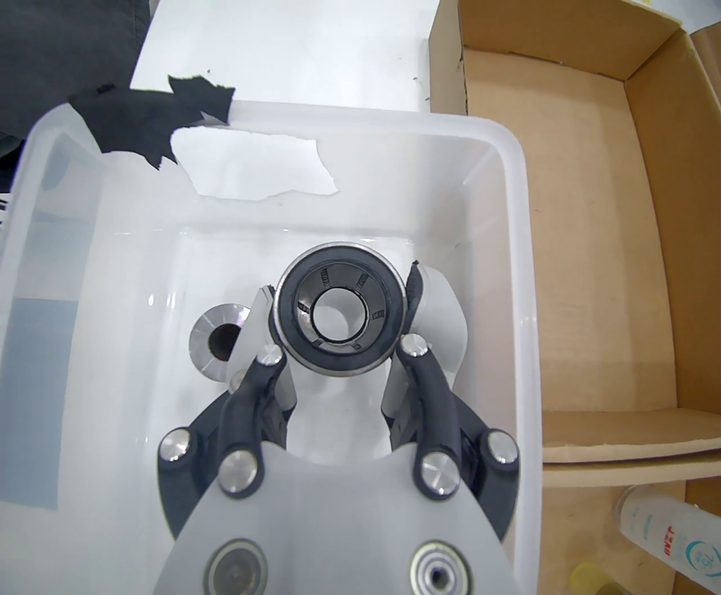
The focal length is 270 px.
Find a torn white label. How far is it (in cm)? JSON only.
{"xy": [254, 168], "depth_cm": 13.1}
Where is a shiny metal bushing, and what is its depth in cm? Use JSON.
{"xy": [216, 340], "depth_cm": 13.2}
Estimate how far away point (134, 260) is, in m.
0.167
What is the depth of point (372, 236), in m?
0.196
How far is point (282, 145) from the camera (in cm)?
11.4
